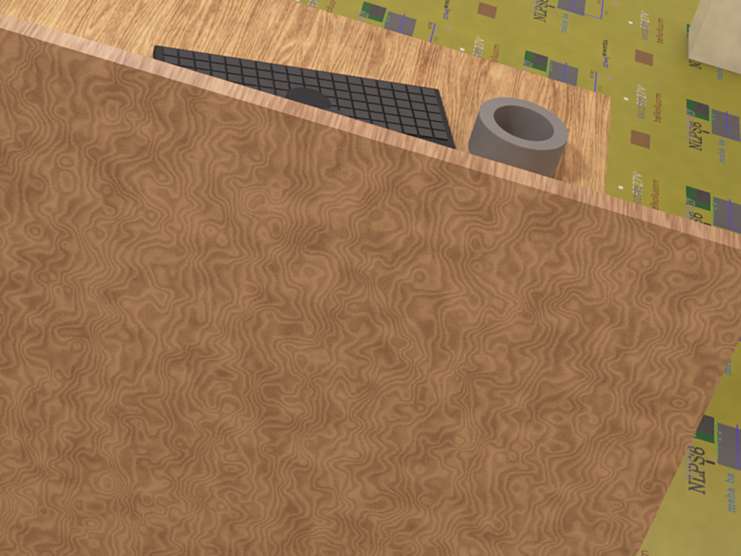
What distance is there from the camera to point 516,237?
1.370 metres

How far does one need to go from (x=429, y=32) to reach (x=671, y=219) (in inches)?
105.82

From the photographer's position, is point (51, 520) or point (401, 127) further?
point (401, 127)

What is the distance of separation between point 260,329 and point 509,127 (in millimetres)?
899

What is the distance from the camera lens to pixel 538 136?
227.7 cm

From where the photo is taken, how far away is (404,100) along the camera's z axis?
7.442 ft

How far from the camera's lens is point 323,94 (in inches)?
83.94

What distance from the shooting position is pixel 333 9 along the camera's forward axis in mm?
3973

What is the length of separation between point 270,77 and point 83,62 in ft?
2.954

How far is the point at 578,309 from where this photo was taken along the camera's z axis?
139.8 centimetres

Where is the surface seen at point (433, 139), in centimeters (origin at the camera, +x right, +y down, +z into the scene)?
(7.5, -16.5, 222.0)

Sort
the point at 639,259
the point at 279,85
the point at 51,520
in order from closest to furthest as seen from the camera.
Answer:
the point at 639,259
the point at 51,520
the point at 279,85

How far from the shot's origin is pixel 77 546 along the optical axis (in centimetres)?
161.0

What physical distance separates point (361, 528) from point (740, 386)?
1.821 m

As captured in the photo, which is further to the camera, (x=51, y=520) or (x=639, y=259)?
(x=51, y=520)

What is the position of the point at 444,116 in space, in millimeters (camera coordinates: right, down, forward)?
(90, -197, 2270)

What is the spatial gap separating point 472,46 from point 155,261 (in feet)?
8.667

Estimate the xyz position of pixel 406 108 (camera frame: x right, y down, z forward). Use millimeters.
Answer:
(43, -205, 2258)

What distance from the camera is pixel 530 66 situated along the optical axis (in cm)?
399.4

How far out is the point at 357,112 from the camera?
2219 millimetres

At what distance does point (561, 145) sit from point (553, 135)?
2.3 cm

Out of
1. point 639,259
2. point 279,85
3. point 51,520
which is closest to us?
point 639,259
